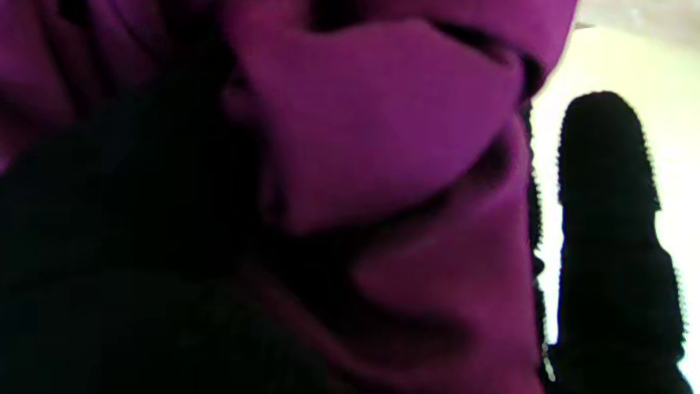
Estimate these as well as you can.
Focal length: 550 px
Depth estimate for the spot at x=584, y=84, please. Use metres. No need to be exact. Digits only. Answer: 0.47
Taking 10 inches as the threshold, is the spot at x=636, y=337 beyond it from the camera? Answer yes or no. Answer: No.
